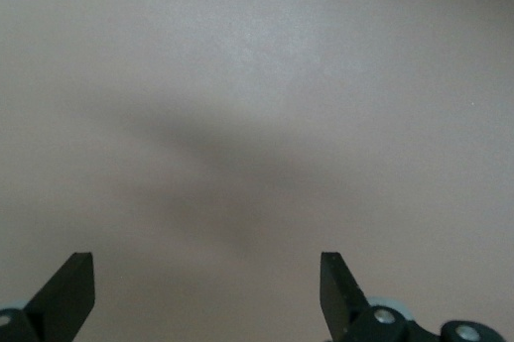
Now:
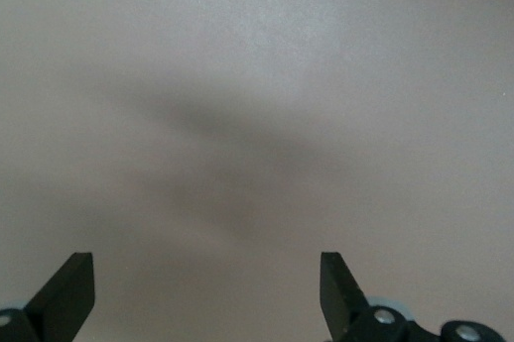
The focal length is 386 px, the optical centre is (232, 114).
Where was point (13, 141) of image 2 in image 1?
[13, 155]
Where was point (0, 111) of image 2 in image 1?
[1, 127]
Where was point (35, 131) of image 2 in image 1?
[34, 145]
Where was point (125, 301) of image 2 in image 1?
[120, 310]
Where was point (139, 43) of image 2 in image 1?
[133, 61]
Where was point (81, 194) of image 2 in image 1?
[78, 206]
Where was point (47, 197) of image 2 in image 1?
[45, 209]
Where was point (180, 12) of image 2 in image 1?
[171, 32]
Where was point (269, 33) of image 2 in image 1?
[254, 50]
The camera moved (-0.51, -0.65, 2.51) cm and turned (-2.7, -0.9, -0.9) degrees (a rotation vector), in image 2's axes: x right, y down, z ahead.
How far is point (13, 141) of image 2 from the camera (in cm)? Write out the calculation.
In image 1: (13, 155)
Lens distortion: small
Without the rotation = (13, 155) rotated by (2.7, 0.9, 0.9) degrees = (21, 133)
Shift in x = 21 − 13 = 8 px, too small to triangulate
Depth ≈ 40.3 cm
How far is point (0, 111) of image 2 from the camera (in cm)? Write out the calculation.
In image 1: (1, 127)
Lens distortion: small
Without the rotation = (1, 127) rotated by (2.7, 0.9, 0.9) degrees = (9, 105)
Shift in x = 9 − 0 = 9 px, too small to triangulate
Depth ≈ 39.9 cm
